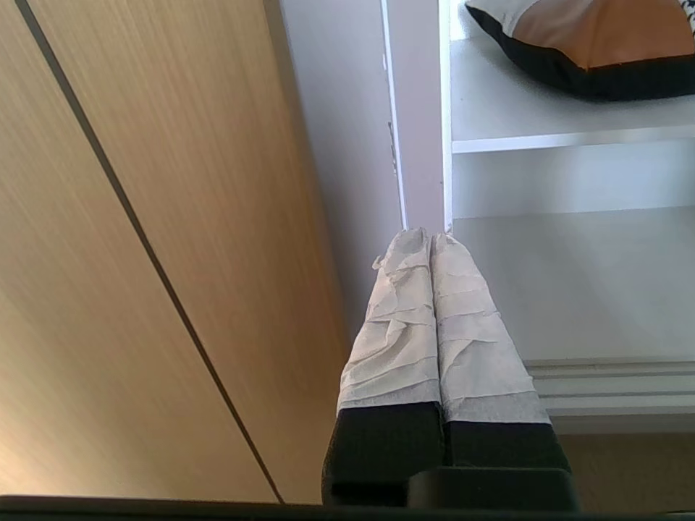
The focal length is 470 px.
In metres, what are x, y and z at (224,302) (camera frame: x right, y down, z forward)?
(-0.106, 0.036, 0.415)

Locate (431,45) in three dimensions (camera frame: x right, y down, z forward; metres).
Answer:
(0.075, -0.193, 0.419)

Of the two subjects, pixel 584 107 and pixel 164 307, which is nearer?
pixel 164 307

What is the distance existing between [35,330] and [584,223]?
1.078m

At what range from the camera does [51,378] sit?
470 millimetres

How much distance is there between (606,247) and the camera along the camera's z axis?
1020 mm

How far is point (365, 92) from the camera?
443mm

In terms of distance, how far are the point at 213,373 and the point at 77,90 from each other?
0.276m

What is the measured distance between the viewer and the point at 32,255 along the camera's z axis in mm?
382

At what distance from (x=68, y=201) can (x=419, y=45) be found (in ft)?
1.027

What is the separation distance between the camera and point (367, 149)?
478 mm

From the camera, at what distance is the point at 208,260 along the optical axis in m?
0.388

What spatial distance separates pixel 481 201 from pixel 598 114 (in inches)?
20.70

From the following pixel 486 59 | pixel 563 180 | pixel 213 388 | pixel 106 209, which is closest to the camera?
pixel 106 209

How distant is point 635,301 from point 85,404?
937 mm

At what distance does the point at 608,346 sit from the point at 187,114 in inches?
32.26

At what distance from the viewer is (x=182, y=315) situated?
0.423 metres

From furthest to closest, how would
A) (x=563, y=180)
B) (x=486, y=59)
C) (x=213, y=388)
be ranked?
(x=563, y=180) → (x=486, y=59) → (x=213, y=388)

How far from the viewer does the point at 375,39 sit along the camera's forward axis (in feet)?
1.362

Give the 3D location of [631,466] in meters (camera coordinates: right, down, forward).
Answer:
(0.466, 0.338, 0.729)

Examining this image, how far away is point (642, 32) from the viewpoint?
55.3cm

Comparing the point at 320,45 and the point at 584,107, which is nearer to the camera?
the point at 320,45

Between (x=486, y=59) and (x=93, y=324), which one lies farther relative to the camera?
(x=486, y=59)
